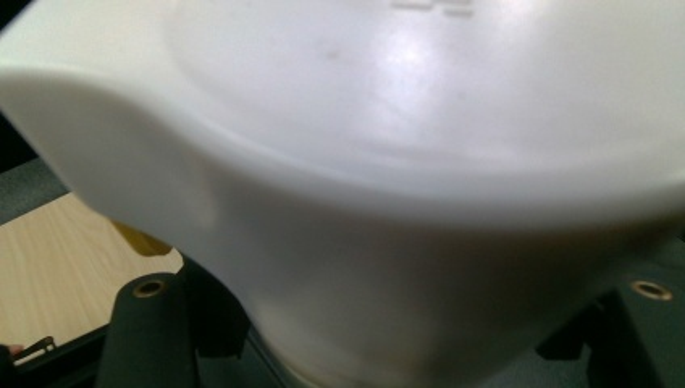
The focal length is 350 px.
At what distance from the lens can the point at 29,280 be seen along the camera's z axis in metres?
0.469

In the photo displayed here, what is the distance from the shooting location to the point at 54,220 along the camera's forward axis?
534mm

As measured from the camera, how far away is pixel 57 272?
479 mm

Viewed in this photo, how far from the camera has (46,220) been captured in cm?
53.4

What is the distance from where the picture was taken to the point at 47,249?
0.501 meters

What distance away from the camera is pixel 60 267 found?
1.589 feet
